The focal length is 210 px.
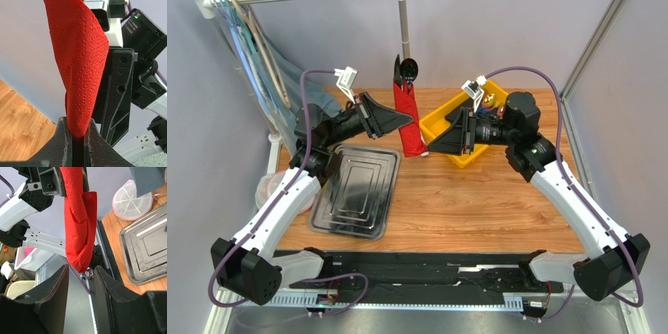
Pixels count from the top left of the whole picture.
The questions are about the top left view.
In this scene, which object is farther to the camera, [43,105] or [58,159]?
[43,105]

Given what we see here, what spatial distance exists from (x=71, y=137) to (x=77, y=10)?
6.3 centimetres

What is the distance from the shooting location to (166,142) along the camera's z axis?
514 millimetres

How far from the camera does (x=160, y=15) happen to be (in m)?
0.721

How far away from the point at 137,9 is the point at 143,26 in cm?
2.7

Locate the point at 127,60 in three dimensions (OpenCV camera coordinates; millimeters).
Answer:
(48, -25, 234)

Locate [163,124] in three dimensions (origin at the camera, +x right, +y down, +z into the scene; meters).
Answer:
(0.203, 0.104, 0.533)

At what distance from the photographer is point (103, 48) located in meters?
0.117

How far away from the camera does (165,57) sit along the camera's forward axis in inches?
30.26

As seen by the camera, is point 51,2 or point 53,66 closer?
point 51,2

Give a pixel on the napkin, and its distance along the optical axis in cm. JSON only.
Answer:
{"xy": [79, 51], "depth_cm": 10.9}

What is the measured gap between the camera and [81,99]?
110 mm

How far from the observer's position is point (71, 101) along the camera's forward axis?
111mm

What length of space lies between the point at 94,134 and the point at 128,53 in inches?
5.69

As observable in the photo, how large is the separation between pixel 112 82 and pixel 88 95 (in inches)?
4.91

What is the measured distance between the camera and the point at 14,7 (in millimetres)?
767

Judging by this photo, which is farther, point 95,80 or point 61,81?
point 61,81

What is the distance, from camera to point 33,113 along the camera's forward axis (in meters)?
0.807
